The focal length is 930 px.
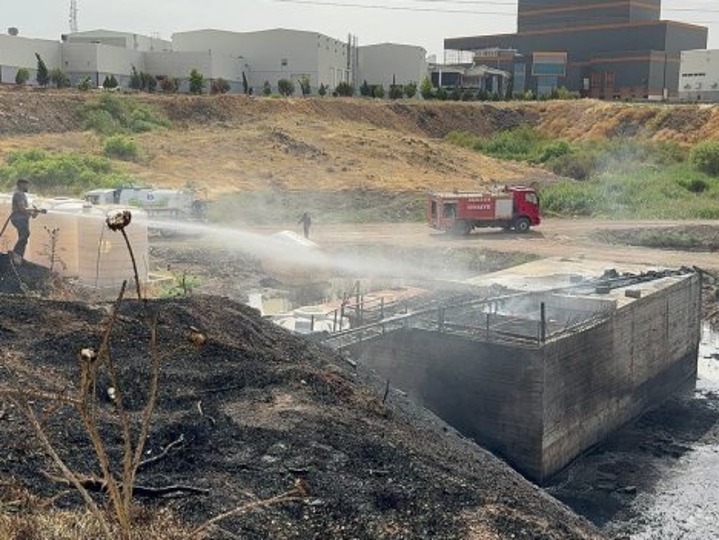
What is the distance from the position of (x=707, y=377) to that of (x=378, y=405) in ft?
54.5

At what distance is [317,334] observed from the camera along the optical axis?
18.0 m

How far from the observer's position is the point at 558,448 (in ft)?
60.9

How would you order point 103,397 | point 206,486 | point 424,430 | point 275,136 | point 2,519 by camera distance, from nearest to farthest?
point 2,519 < point 206,486 < point 103,397 < point 424,430 < point 275,136

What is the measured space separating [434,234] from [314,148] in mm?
18519

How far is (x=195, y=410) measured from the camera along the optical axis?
10940 millimetres

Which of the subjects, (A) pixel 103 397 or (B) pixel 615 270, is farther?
(B) pixel 615 270

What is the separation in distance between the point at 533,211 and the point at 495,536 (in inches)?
1249

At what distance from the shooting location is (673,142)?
67086 millimetres

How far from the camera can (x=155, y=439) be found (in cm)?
991

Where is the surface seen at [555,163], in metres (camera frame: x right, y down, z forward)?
(13.03, -7.06, 62.15)

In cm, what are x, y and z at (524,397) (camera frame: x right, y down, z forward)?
(313, 242, 1772)

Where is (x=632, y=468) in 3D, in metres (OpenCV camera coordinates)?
(5.68, 4.13, 19.48)

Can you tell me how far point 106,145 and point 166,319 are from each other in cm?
3693

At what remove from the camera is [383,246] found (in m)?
35.1

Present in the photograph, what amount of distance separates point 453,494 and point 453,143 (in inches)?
2421

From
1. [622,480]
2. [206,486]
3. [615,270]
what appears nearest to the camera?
[206,486]

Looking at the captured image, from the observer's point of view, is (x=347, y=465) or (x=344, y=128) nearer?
(x=347, y=465)

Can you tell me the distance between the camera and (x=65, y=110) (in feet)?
189

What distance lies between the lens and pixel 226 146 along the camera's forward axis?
53.1 m

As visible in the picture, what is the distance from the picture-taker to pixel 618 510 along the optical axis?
17538mm

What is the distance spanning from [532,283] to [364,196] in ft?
75.2

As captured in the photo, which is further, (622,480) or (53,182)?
(53,182)
